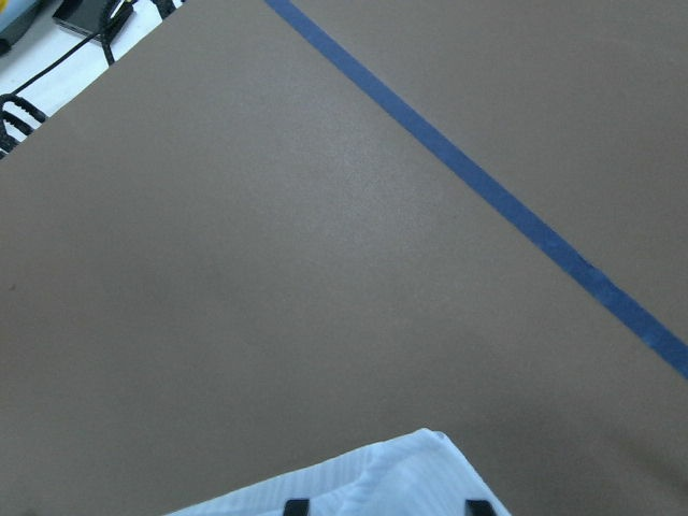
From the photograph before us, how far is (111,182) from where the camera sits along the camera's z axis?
27.7 centimetres

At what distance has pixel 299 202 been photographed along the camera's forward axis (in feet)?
0.809

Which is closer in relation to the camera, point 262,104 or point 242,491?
point 242,491

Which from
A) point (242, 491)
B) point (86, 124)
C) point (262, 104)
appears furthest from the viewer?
point (86, 124)

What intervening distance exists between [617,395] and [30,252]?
0.297m

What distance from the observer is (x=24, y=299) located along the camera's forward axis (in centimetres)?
26.6

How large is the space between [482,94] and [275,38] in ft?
0.400

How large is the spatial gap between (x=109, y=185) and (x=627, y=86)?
268 millimetres

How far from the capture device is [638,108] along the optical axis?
222 mm

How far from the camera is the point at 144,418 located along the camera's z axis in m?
0.230

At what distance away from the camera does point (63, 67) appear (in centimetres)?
44.9

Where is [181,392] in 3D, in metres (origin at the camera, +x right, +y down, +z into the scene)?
(-0.076, 0.063, 0.230)

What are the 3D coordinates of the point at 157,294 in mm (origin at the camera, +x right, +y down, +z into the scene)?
(-94, 19, 249)

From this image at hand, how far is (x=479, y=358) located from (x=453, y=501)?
55 millimetres

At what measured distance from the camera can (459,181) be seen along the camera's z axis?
0.757 ft

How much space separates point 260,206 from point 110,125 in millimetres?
115

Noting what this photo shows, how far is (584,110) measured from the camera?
0.747 ft

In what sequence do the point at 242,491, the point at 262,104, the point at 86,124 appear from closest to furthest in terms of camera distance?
1. the point at 242,491
2. the point at 262,104
3. the point at 86,124

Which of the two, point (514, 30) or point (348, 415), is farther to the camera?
point (514, 30)

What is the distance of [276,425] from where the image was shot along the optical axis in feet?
0.706

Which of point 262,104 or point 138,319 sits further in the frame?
point 262,104

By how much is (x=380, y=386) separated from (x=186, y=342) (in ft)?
0.313

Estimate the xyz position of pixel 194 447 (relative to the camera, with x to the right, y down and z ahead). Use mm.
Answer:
(-67, 85, 221)
